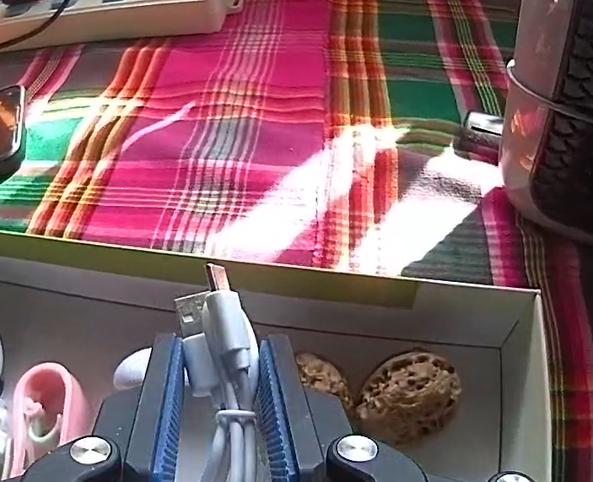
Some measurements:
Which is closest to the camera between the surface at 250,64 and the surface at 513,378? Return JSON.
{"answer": "surface at 513,378"}
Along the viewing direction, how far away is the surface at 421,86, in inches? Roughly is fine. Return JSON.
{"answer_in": 10}
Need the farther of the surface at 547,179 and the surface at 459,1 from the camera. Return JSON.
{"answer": "surface at 459,1"}
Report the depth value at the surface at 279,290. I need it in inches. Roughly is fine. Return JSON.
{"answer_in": 6}
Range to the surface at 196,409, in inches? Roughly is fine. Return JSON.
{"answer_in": 6}
